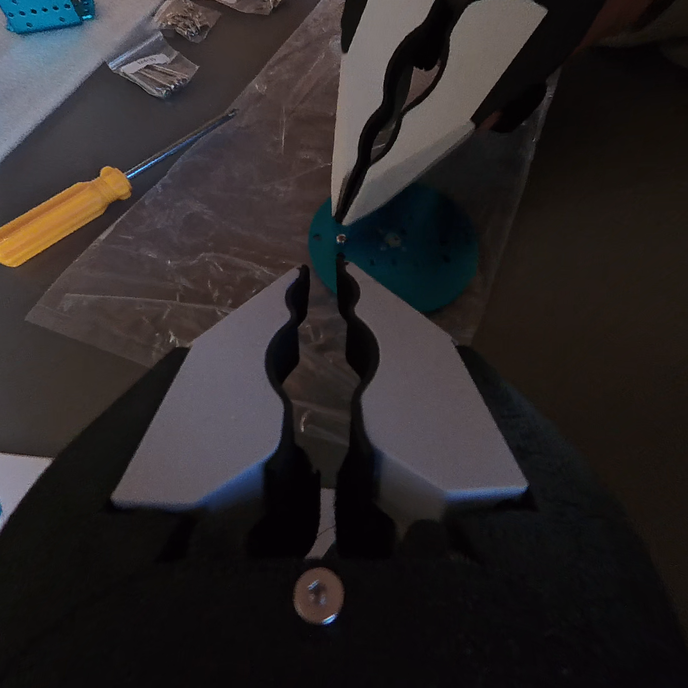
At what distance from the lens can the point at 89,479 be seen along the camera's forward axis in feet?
0.222

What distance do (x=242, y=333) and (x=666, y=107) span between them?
289 mm

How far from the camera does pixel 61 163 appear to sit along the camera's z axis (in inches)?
8.51

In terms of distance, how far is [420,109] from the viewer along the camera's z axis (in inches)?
5.89

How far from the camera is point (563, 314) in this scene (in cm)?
18.6

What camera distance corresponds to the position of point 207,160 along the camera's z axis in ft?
0.713

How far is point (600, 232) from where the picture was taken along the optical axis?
7.98 inches

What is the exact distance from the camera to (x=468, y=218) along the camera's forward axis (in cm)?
19.9

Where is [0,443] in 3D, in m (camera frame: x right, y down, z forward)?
(-0.133, 0.037, 0.160)

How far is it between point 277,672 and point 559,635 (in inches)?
1.23

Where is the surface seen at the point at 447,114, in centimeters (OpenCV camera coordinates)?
(3.8, -8.6, 14.8)

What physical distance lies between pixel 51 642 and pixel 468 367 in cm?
7.9

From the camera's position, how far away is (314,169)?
0.709 ft

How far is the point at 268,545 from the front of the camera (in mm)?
149

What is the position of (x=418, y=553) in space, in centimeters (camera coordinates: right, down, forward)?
(1.0, 2.8, 6.1)
